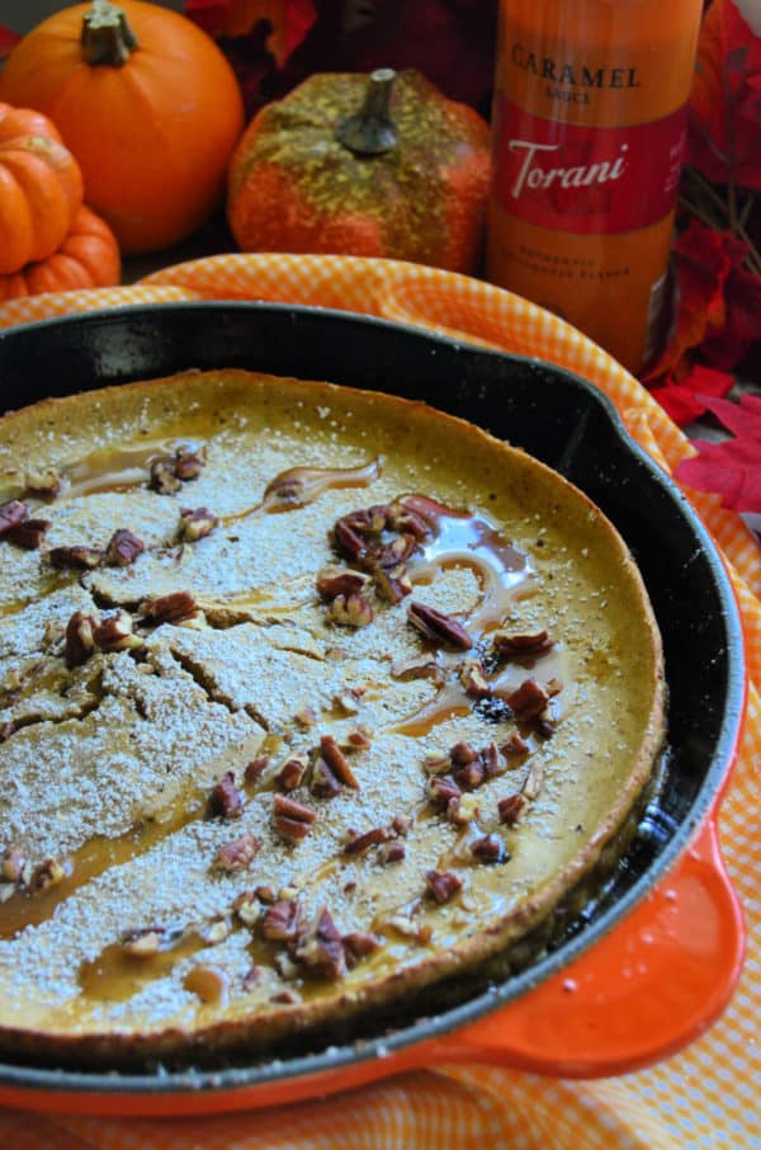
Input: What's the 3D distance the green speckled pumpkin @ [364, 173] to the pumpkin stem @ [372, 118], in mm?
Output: about 21 millimetres
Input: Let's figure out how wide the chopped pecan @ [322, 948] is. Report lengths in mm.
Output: about 13 millimetres
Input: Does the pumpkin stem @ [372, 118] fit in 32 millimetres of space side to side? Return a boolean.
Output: true
